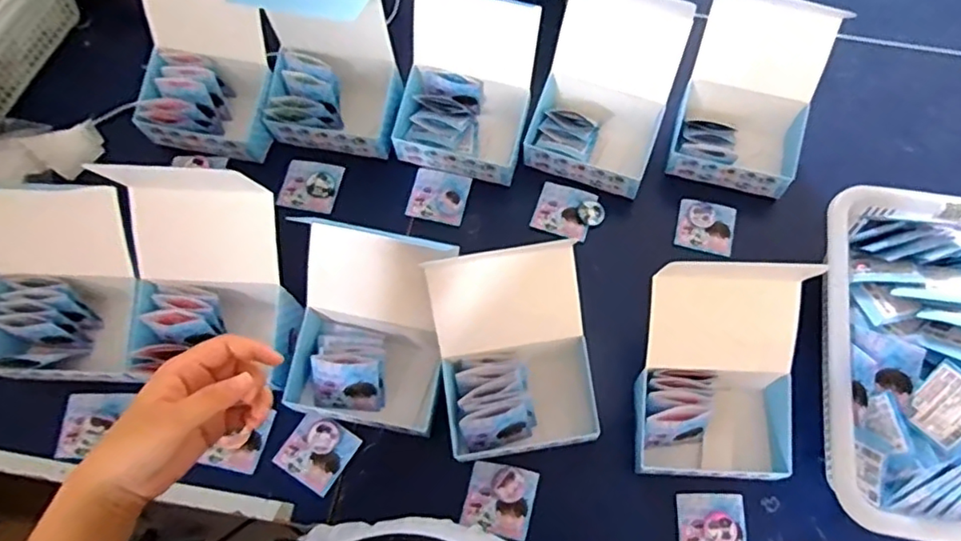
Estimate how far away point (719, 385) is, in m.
0.51
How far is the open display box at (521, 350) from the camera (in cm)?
59.4
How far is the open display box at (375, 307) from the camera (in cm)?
58.7
